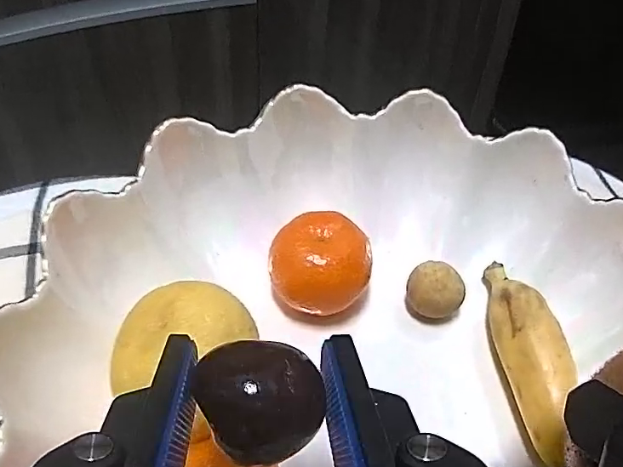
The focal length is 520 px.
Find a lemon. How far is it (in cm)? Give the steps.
Pixel: (196, 309)
Edge pixels: (111, 354), (237, 299)
Apparent size = √((237 - 111)² + (354 - 299)²) = 137 px
Physical size ≈ 4.9 cm
Depth = focal length × physical size / apparent size = 520 × 4.9 / 137 = 18.6 cm
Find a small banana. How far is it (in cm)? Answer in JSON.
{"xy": [527, 339], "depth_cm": 19.6}
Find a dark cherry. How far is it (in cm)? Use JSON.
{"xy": [262, 397], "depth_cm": 10.3}
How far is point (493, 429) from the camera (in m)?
0.196
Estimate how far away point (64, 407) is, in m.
0.175
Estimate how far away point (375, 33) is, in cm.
72.5
